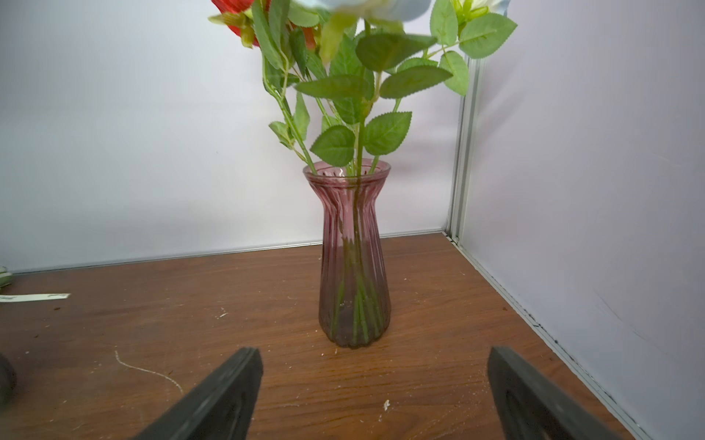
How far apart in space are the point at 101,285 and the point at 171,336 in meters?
0.270

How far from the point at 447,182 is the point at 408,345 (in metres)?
0.383

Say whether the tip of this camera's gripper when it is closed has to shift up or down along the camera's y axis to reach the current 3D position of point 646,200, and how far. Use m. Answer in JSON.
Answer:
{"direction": "up", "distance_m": 0.070}

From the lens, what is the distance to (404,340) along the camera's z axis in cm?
34.5

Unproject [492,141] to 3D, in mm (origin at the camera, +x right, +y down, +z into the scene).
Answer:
(250, -143, 476)

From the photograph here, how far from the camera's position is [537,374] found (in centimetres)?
7.4

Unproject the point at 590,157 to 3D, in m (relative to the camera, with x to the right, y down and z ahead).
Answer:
(0.278, -0.072, 0.300)

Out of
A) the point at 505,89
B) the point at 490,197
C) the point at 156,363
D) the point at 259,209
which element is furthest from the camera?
the point at 259,209

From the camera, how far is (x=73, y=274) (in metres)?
0.531

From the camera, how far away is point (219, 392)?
2.81 inches

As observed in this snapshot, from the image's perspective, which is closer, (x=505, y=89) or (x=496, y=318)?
(x=496, y=318)

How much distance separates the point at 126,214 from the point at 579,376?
0.826 metres

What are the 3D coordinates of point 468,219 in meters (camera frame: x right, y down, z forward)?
(0.245, -0.003, 0.574)

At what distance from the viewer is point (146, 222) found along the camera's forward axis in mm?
542

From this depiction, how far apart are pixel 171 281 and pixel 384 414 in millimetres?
476

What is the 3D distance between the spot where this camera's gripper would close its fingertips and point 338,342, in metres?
0.253

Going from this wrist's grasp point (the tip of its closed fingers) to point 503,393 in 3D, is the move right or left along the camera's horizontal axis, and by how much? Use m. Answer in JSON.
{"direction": "right", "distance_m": 0.048}

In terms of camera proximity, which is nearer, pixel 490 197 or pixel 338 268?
pixel 338 268

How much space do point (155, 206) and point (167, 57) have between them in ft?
0.915

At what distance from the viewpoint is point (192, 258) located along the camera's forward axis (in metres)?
0.579

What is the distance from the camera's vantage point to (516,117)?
41.6 centimetres

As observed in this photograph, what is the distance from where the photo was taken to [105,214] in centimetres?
52.6

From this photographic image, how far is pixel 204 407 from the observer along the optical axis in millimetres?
67

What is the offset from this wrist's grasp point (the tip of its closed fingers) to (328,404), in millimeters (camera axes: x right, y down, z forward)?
(-39, 139, 177)

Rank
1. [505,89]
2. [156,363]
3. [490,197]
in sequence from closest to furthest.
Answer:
[156,363], [505,89], [490,197]

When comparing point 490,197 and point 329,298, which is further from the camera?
point 490,197

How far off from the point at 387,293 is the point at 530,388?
28.2 cm
